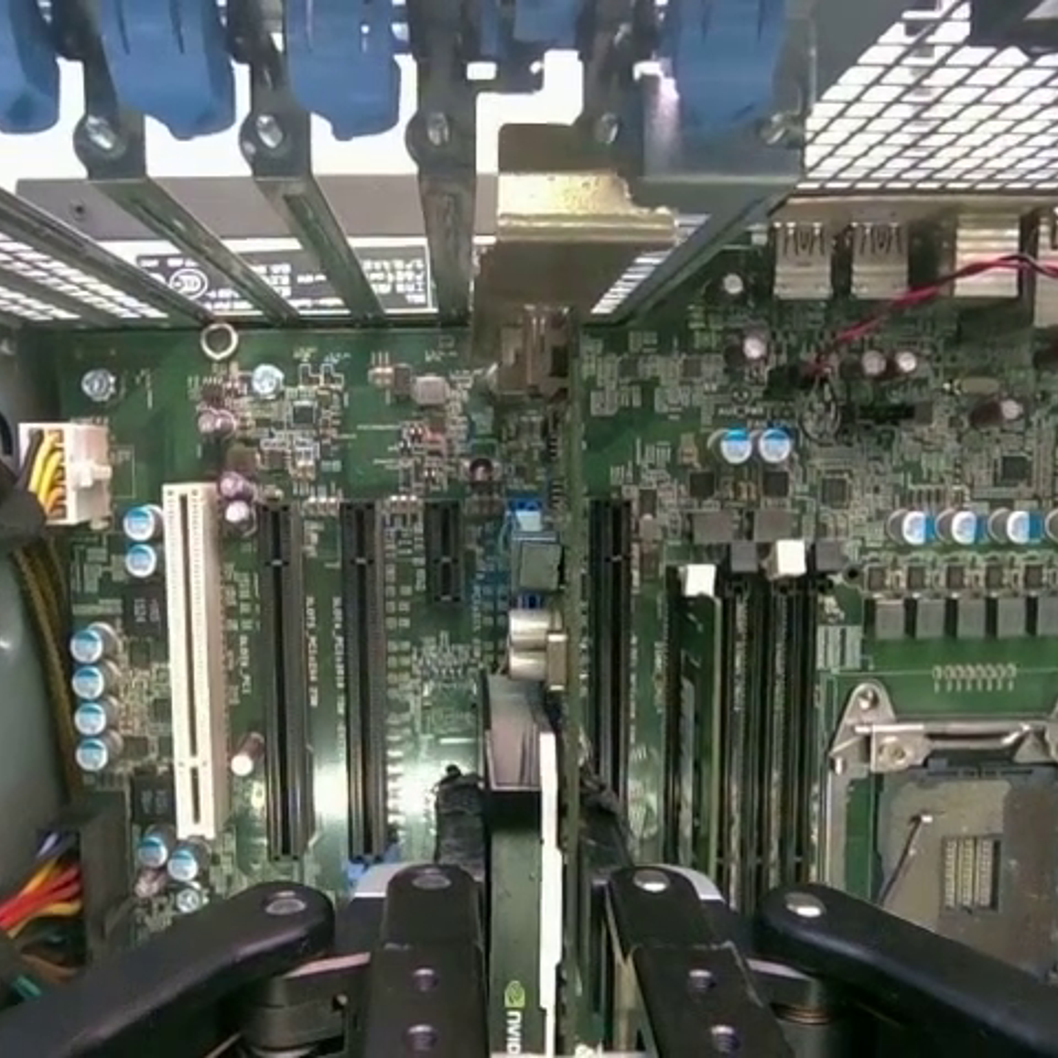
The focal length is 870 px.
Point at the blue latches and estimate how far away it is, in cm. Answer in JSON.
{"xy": [166, 58], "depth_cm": 9.1}
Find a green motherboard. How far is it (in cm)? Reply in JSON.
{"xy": [827, 466], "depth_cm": 21.7}
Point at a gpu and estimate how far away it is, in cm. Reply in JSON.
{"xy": [523, 858], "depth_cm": 13.6}
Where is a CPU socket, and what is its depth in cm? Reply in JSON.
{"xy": [964, 816], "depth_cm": 22.3}
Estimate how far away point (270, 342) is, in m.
0.213
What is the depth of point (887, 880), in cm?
22.4
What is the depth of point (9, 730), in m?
0.201
